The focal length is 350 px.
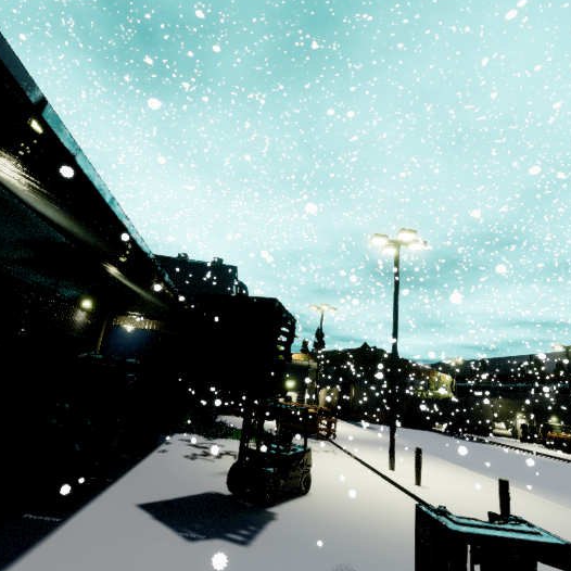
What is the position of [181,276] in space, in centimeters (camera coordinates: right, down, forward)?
(-707, -60, 2300)

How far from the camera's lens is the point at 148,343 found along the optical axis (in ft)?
70.8

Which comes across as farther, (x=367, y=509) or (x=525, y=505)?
(x=525, y=505)

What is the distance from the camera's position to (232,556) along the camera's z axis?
5.58 metres

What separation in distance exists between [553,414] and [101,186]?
54961 mm

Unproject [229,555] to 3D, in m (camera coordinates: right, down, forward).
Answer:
(-0.93, 4.39, 5.59)

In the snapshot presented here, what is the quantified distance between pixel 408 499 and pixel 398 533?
3.23 metres

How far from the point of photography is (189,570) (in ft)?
16.3

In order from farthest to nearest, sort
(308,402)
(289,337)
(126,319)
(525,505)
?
(308,402)
(126,319)
(525,505)
(289,337)

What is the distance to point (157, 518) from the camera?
21.5ft

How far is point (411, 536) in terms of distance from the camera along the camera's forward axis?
302 inches

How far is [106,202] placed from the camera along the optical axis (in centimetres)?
588

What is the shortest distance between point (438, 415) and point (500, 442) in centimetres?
644

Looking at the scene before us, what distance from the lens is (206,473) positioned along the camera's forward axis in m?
10.1

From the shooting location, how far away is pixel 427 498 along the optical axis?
10416 millimetres

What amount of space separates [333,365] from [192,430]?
121ft

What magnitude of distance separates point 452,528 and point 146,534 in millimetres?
6086

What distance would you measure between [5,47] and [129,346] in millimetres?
20507

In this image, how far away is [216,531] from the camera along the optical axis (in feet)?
21.0

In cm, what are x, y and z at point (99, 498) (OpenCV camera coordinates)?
(-393, 448, 705)

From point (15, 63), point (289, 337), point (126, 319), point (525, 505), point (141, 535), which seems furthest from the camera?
point (126, 319)

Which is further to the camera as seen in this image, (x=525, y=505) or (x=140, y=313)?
(x=140, y=313)

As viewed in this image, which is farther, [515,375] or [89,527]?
[515,375]
